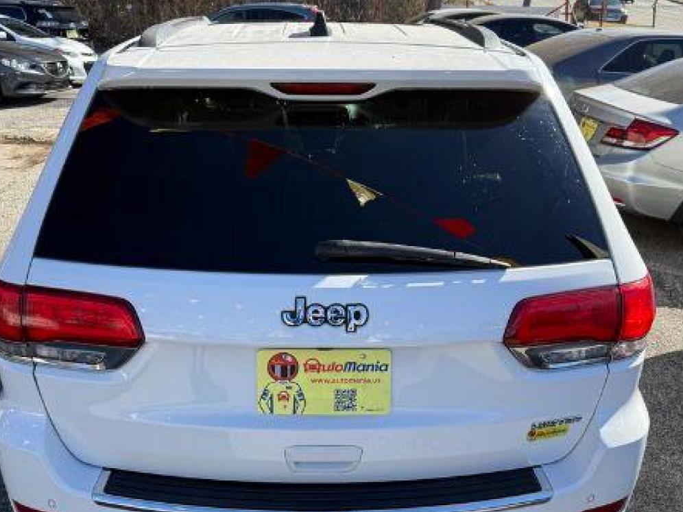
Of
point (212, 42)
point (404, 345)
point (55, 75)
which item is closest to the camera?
point (404, 345)

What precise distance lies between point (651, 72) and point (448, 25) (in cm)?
433

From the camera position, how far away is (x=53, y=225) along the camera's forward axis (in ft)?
6.35

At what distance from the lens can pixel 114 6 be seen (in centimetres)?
2269

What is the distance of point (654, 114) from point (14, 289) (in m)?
5.24

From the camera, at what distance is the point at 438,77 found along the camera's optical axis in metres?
2.02

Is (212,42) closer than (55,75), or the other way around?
(212,42)

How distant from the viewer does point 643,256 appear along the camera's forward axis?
5.87 meters

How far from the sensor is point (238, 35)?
262cm

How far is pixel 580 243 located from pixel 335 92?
0.78m

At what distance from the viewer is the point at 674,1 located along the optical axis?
62.3m

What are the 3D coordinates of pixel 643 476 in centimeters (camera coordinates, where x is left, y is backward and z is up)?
(-129, -321, -94)

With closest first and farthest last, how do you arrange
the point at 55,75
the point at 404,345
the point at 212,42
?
1. the point at 404,345
2. the point at 212,42
3. the point at 55,75

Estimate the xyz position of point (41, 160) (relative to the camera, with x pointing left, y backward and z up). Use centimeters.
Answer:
(351, -839, 112)

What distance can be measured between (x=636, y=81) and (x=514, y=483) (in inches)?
224

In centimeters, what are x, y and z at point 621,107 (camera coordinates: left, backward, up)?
(-228, -598, 121)

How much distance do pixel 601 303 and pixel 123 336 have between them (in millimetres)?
1246

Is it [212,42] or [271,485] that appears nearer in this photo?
[271,485]

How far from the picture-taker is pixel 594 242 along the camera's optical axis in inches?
79.3

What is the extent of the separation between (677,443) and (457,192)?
7.10 ft

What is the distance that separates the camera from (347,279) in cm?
184

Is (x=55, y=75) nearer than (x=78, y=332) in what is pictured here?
No

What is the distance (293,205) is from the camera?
1.94 meters
